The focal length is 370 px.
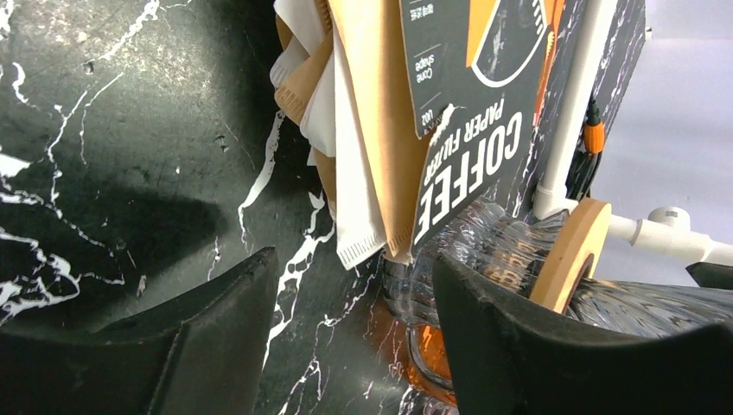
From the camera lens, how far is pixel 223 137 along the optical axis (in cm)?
14.1

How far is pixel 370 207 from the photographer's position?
152 millimetres

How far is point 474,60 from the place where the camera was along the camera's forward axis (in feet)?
0.499

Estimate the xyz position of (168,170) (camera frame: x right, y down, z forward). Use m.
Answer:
(-0.067, -0.014, 0.130)

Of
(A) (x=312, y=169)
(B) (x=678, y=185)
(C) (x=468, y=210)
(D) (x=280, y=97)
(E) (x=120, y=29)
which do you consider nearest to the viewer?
(E) (x=120, y=29)

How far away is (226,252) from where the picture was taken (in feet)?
0.517

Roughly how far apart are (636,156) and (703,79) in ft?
0.554

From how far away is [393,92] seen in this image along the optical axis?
0.127 metres

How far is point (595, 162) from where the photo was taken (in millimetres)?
609

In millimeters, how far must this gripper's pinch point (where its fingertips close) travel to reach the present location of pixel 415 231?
31

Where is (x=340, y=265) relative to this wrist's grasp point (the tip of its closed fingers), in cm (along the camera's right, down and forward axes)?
(-0.9, 1.4, 7.0)

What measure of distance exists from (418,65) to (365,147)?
0.109 feet

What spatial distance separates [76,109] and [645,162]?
0.884 meters

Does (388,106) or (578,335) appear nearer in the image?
(578,335)

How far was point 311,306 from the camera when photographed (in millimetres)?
212

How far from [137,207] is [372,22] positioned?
0.320 feet

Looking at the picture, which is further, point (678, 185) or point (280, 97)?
point (678, 185)

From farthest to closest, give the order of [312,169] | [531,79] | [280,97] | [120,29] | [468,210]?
[468,210] → [531,79] → [312,169] → [280,97] → [120,29]

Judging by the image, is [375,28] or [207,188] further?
[207,188]

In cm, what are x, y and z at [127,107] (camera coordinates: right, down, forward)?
(-7.2, -3.2, 11.4)

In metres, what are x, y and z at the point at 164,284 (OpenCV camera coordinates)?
(-0.074, 0.028, 0.142)

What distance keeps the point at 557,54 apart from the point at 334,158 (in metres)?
0.348

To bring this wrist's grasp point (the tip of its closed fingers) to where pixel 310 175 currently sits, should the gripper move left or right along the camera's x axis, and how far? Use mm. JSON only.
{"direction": "left", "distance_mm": 21}

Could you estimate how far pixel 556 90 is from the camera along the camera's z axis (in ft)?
1.343

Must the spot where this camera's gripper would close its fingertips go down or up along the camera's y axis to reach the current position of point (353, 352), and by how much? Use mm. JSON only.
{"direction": "down", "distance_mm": 81}

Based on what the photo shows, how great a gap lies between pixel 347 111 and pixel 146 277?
0.094 meters

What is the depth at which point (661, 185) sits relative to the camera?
698mm
